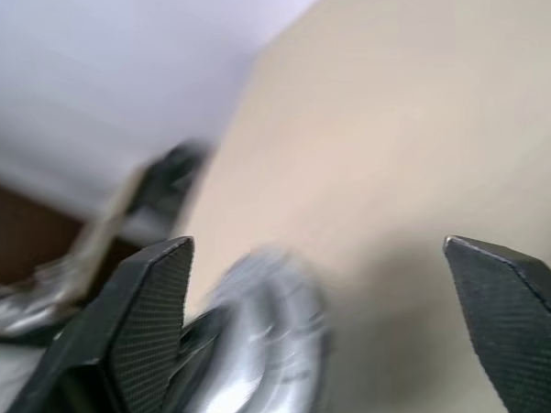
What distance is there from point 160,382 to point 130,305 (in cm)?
2.4

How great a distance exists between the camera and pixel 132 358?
0.206 ft

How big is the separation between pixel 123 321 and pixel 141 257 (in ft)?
0.074

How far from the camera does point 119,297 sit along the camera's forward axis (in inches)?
2.60

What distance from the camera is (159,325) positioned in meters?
0.075

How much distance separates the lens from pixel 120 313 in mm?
61

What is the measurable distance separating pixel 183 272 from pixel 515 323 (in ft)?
0.250

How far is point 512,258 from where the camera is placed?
7.4 centimetres

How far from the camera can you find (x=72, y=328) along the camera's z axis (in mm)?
62

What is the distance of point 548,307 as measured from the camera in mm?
62

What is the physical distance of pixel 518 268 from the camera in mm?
71

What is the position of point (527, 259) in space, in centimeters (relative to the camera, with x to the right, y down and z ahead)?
(5.3, 1.1, 7.5)

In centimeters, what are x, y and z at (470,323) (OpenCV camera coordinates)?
(4.9, 3.0, 9.1)

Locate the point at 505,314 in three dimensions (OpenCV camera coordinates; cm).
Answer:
(4.7, 2.2, 7.4)

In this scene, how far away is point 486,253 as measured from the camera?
81mm
